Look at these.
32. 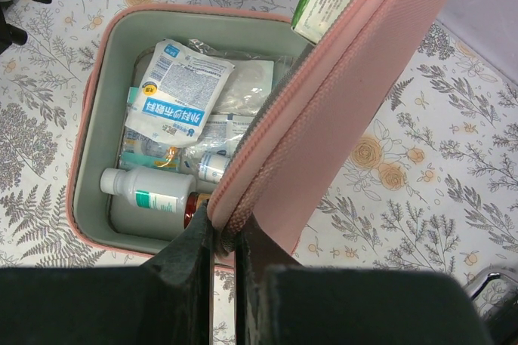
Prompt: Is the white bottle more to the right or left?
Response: Left.

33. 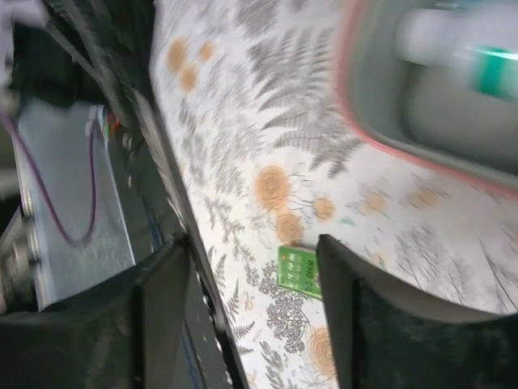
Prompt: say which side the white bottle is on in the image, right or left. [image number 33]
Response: Right.

